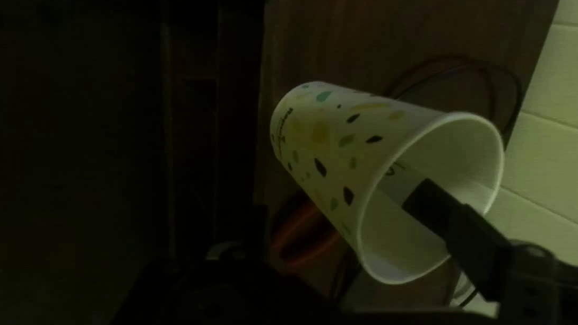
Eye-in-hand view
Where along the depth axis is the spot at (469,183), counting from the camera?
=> 197 mm.
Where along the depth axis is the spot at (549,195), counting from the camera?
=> 380 mm.
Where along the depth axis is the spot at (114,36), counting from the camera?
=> 409 mm.
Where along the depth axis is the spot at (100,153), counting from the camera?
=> 449 mm.
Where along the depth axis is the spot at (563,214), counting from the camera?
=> 370 mm.
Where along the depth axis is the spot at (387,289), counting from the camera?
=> 408 mm.
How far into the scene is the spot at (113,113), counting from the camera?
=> 438 mm.
